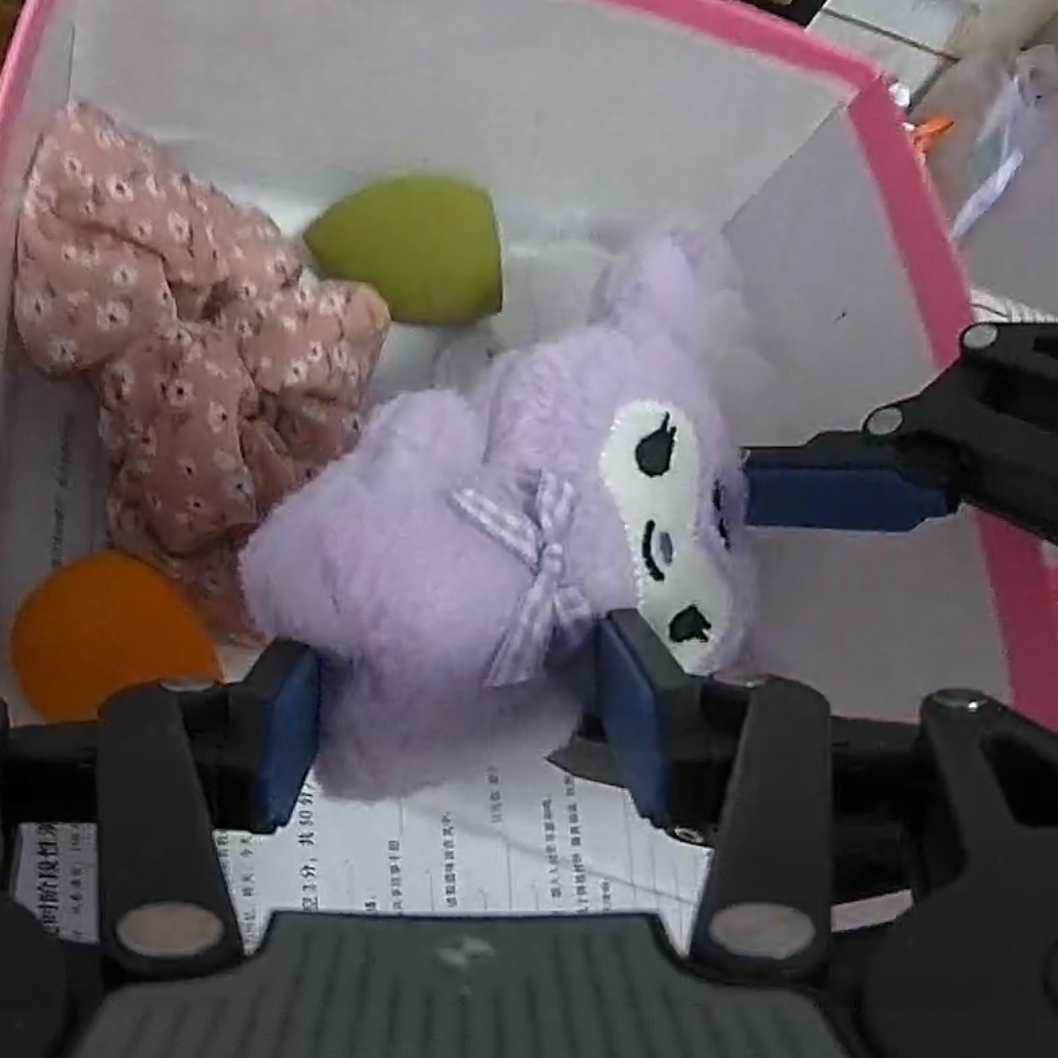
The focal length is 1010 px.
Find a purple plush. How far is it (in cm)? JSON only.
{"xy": [455, 545], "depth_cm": 14.5}
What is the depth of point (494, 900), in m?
0.22
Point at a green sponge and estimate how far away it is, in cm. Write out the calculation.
Location: (414, 248)
Endpoints: (403, 173), (403, 324)
Size in pixels = 324 - 173 = 151 px
True size ≈ 4.1 cm
Distance from the camera = focal length × true size / size in pixels = 1010 × 4.1 / 151 = 27.4 cm
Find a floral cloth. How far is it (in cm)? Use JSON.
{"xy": [172, 343], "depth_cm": 19.9}
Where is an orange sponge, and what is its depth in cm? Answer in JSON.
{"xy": [104, 640], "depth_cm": 18.2}
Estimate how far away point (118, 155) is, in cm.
20.3
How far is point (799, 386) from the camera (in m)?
0.26
